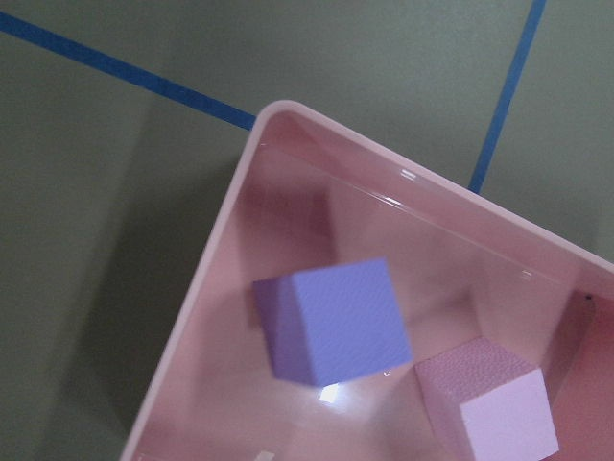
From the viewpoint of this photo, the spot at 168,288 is 11.3 inches away.
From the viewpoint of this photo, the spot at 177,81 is 10.8 inches away.
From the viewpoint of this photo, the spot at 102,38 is 10.3 inches away.
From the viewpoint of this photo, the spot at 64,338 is 11.0 inches away.
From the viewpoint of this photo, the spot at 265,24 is 11.0 inches away.
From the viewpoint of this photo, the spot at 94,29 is 10.2 inches away.
